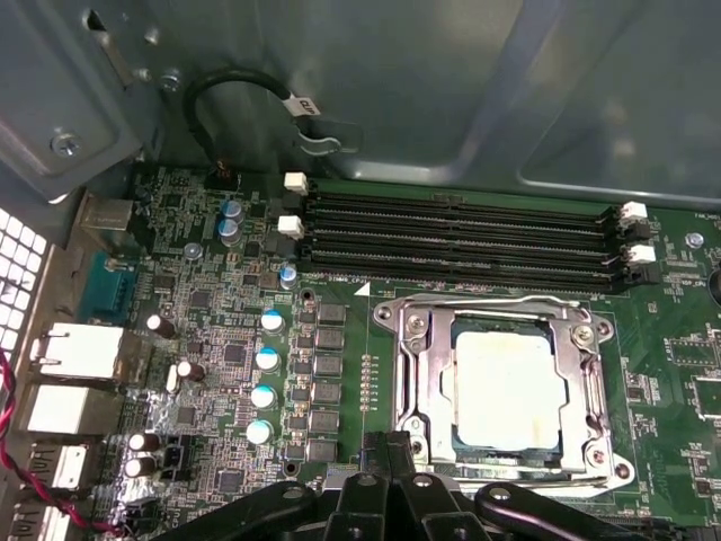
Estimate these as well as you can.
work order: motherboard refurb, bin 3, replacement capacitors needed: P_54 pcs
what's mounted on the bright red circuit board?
the circuit board is green, not red
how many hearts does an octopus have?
three
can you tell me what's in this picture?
it's the inside of a computer case, with a motherboard, a processor in a metal frame, a row of long black slots, and a black gripper at the bottom edge.
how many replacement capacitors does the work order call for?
it calls for P_54 pcs.
I'd like the distance from the camera to the motherboard near (227, 361).
17.6 centimetres
Please compute the straight-line distance between the socket near (501, 389) and the surface at (592, 187).
10.7 centimetres
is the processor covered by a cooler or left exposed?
it's left exposed, with no cooler on top.
